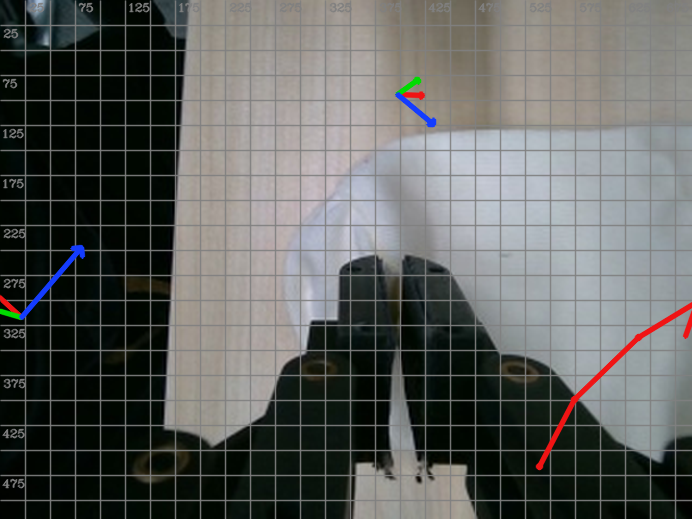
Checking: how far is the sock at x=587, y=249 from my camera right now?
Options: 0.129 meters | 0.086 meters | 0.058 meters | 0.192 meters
0.129 meters
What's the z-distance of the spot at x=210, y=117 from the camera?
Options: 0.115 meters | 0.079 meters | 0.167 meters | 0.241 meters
0.167 meters
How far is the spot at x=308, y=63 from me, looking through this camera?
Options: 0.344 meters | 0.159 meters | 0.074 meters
0.159 meters
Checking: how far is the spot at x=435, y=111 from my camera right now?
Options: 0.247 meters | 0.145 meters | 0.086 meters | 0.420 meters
0.145 meters
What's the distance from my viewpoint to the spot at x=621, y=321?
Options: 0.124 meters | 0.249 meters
0.124 meters
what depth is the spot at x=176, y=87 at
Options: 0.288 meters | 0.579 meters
0.288 meters
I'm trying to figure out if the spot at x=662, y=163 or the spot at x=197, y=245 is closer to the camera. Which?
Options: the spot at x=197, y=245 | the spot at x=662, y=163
the spot at x=662, y=163
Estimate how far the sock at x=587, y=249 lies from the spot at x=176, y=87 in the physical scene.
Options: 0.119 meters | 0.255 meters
0.255 meters
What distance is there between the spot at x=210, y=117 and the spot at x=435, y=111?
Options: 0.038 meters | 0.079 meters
0.079 meters
